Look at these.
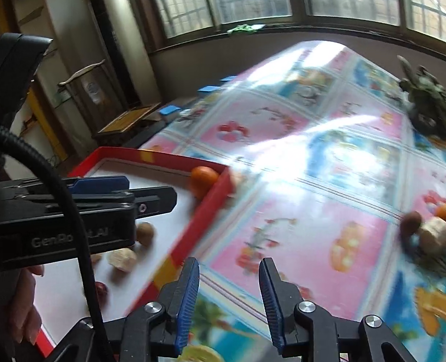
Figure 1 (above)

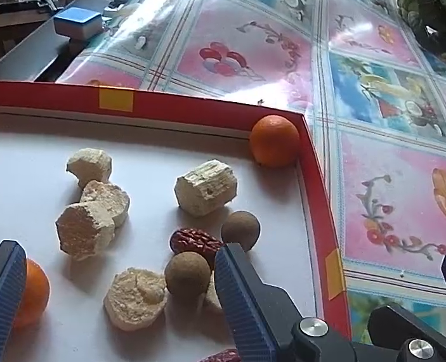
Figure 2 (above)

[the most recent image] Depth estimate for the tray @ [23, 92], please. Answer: 0.26m.
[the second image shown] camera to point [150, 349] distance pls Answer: 0.17m.
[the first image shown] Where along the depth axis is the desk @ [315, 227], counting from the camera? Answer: 0.19m.
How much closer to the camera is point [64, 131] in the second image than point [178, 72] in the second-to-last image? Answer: 1.47m.
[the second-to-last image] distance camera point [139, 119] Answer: 1.41m.
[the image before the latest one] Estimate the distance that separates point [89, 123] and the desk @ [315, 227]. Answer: 1.79m.
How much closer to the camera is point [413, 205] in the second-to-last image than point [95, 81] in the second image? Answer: 0.13m.
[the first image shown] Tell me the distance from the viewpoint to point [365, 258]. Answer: 0.15m.
